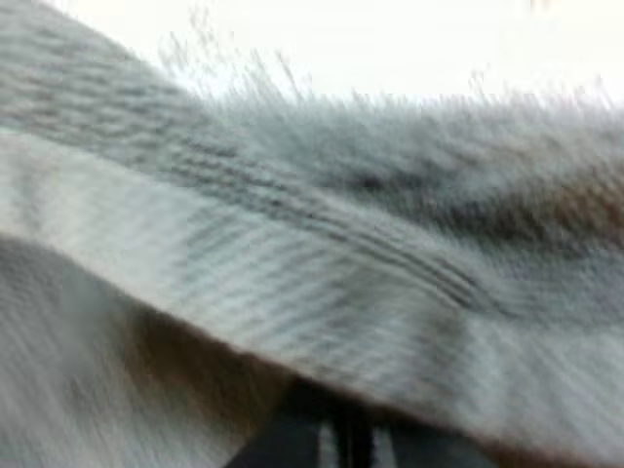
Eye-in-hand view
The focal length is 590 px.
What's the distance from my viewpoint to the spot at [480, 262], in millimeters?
About 100 millimeters.
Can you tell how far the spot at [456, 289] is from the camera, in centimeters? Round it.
Approximately 10 centimeters.
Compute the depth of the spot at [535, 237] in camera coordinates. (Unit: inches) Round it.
About 4 inches from the camera.
